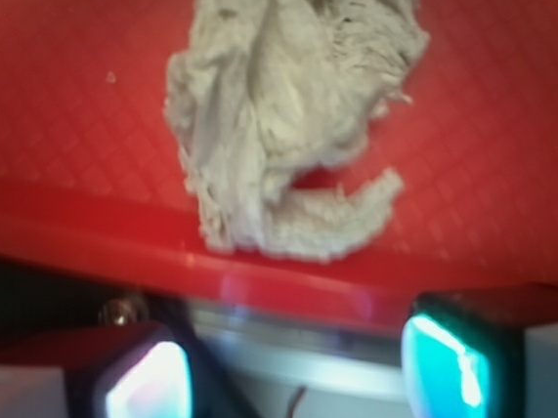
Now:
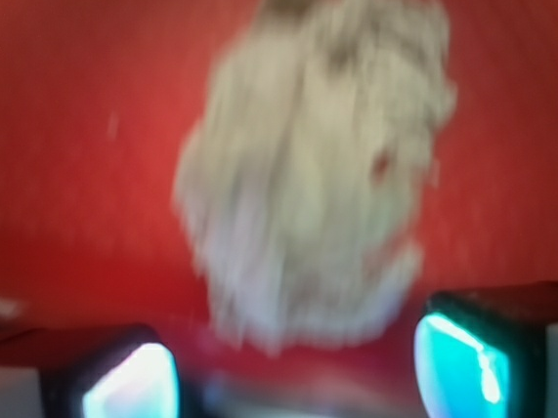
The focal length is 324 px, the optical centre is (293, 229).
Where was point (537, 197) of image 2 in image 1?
[513, 135]
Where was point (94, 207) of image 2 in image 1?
[92, 149]
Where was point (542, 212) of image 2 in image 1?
[519, 149]
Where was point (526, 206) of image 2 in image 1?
[503, 143]
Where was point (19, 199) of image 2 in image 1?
[21, 145]
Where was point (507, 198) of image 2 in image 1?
[484, 136]
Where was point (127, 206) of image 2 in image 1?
[123, 147]
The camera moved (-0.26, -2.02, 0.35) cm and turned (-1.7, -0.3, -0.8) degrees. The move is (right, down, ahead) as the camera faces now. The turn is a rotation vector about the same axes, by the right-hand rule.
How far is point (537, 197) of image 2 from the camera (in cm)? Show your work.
Match in image 1: (513, 135)
Lens distortion: too large to triangulate
Depth by eye ≈ 8.4 cm
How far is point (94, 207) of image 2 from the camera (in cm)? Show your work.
Match in image 1: (92, 149)
Lens distortion: too large to triangulate
Depth by eye ≈ 8.5 cm
